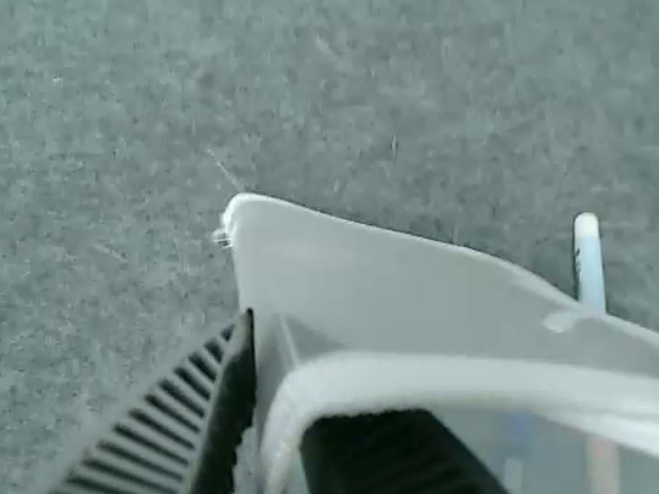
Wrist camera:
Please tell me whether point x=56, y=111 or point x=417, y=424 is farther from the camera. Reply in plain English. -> Point x=56, y=111, I'd say.
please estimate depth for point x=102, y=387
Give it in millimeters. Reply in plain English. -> Point x=102, y=387 sits about 323mm away.
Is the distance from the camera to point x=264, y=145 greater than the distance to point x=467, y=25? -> No.
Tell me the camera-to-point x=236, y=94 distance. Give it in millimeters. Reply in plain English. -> Around 429mm.
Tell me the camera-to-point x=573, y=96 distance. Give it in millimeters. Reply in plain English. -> Roughly 443mm.
